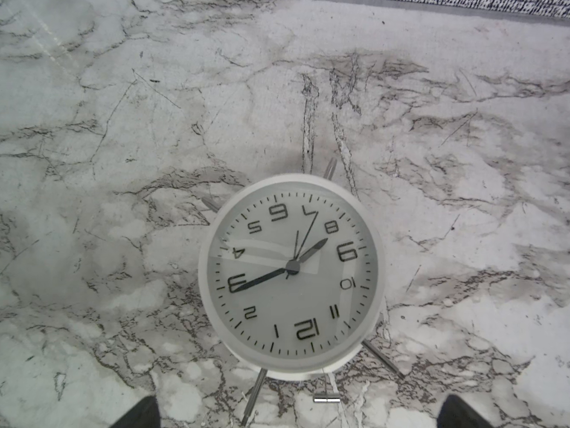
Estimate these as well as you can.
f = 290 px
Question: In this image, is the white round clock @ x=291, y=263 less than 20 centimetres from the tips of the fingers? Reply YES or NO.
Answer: YES

